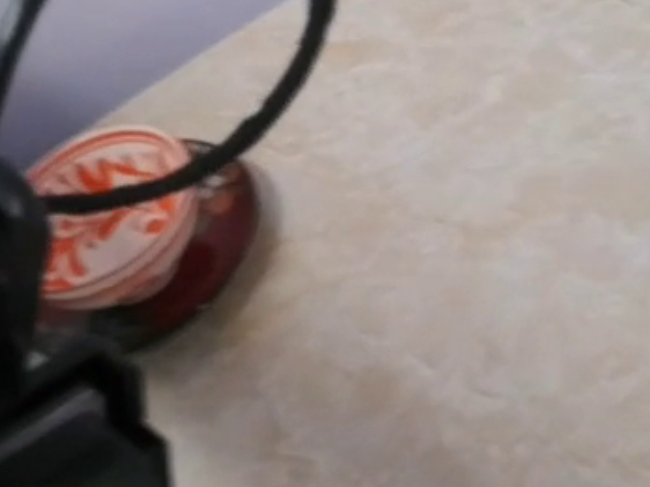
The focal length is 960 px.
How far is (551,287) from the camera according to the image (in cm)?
45.4

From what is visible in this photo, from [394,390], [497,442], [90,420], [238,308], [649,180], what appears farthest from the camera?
[238,308]

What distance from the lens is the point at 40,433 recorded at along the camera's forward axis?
0.176m

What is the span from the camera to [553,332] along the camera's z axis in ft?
1.435

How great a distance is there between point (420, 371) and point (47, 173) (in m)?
0.240

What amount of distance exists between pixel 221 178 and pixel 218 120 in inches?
2.81

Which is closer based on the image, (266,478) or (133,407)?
(133,407)

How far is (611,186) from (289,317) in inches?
7.11

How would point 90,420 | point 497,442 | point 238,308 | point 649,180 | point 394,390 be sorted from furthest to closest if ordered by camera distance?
point 238,308
point 649,180
point 394,390
point 497,442
point 90,420

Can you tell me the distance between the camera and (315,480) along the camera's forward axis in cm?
42.7

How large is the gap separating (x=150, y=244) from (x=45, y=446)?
0.986 feet

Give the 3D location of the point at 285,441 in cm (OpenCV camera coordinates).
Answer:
(-1.9, 9.3, 44.5)

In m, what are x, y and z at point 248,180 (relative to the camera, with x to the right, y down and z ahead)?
(-0.044, -0.036, 0.543)

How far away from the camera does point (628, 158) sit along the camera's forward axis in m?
0.490

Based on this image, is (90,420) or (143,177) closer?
(90,420)

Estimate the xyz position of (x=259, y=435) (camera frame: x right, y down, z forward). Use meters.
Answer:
(-0.032, 0.091, 0.451)

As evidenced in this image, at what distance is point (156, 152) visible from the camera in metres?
0.521

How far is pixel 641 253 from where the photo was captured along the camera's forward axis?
17.70 inches

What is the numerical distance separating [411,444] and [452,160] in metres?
0.177

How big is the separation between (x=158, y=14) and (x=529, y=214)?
0.336 meters

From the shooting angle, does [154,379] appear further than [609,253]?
Yes

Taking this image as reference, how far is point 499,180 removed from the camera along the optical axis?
508 mm

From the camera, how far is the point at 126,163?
0.535 meters
